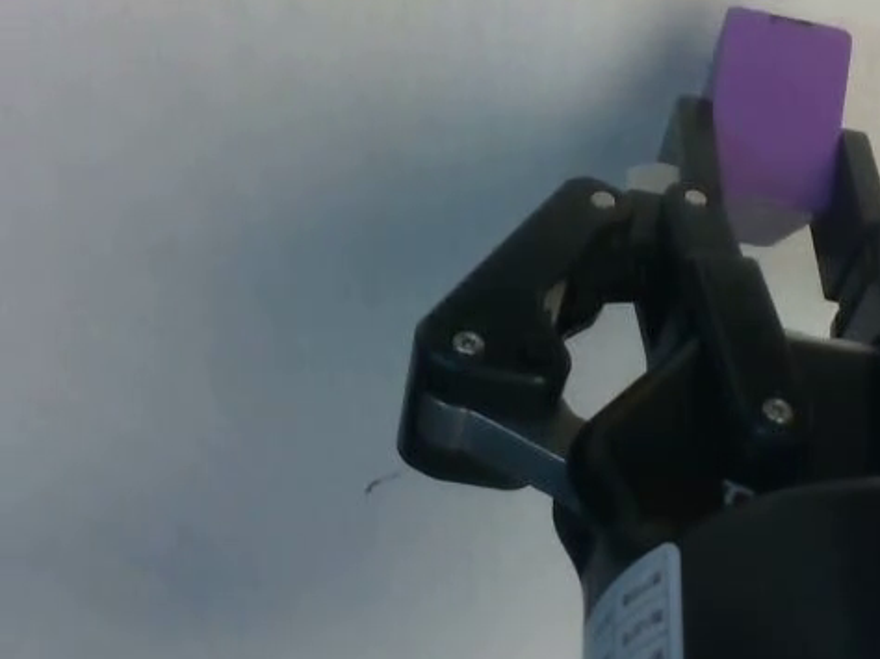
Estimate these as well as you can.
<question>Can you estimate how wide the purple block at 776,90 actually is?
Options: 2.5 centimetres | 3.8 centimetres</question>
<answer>2.5 centimetres</answer>
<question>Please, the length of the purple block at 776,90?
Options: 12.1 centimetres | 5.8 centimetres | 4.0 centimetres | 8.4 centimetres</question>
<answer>4.0 centimetres</answer>
